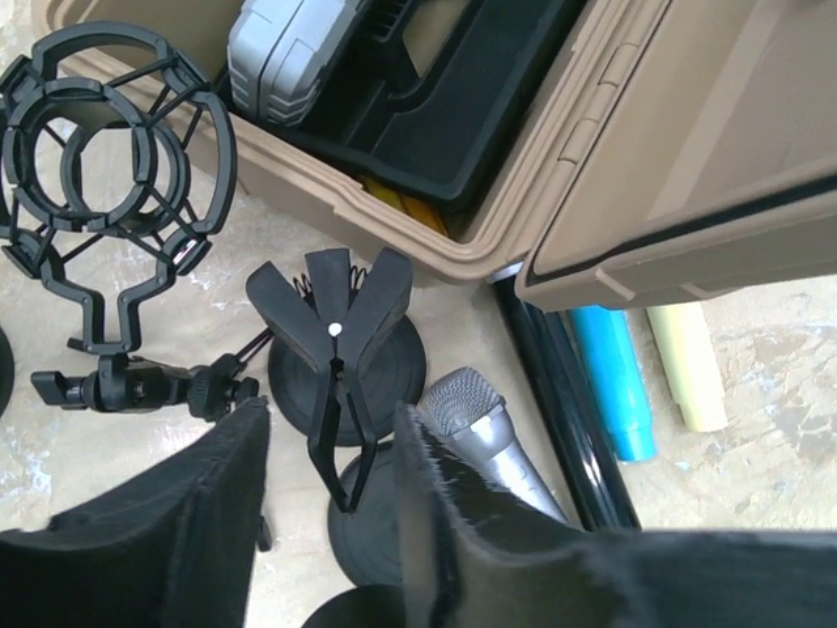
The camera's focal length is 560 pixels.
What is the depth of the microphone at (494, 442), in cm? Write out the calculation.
Actual size ~ 12.1 cm
Edges: (435, 383), (562, 510)
Size in the image = sqrt((562 - 435)**2 + (510 - 383)**2) = 180 px
Depth = focal length * actual size / size in the image = 560 * 12.1 / 180 = 37.6 cm
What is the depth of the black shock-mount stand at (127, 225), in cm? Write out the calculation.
Actual size ~ 8.4 cm
Edges: (4, 245), (229, 209)
Size in the image = sqrt((229 - 4)**2 + (245 - 209)**2) = 228 px
Depth = focal length * actual size / size in the image = 560 * 8.4 / 228 = 20.6 cm
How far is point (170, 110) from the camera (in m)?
0.19
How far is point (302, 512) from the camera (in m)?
0.39
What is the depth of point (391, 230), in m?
0.23
